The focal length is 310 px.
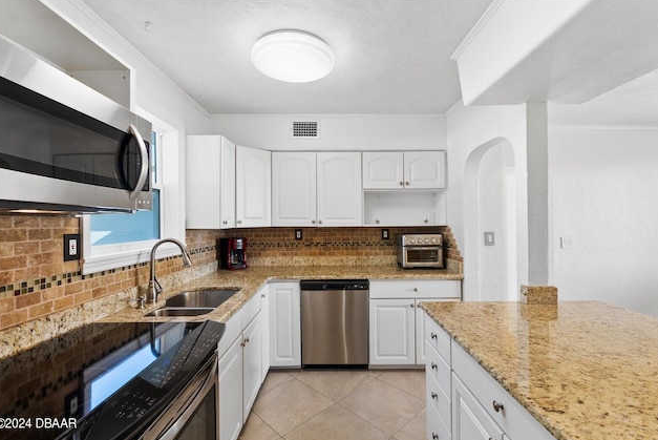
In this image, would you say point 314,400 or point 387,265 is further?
point 387,265

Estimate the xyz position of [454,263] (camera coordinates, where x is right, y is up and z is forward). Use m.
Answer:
(1.22, -0.41, 3.02)

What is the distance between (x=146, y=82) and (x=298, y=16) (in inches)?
45.6

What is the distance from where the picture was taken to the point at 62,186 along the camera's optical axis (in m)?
0.83

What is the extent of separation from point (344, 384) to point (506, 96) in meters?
2.42

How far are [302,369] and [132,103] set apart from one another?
2.52 m

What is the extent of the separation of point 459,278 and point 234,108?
266 cm

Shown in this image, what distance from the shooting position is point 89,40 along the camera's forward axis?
42.9 inches

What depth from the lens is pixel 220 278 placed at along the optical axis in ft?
8.95

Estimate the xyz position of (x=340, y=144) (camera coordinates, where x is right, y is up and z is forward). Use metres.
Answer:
(0.12, 0.78, 3.22)

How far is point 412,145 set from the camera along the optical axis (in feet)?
10.6

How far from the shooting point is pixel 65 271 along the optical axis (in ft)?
4.73

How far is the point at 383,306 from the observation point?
2.86 meters

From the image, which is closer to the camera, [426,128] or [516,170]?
[516,170]

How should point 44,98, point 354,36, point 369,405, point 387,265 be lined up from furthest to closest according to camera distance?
point 387,265 → point 369,405 → point 354,36 → point 44,98

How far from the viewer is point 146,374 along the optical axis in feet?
3.35

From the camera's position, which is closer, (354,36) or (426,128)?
(354,36)

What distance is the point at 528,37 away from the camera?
129 cm

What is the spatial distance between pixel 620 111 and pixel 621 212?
1.15 meters

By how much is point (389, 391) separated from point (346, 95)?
250 cm

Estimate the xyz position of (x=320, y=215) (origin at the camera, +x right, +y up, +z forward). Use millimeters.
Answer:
(-86, 44, 3174)

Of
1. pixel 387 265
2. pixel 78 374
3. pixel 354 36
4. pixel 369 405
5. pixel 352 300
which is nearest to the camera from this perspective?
pixel 78 374

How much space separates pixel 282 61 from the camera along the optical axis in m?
1.83
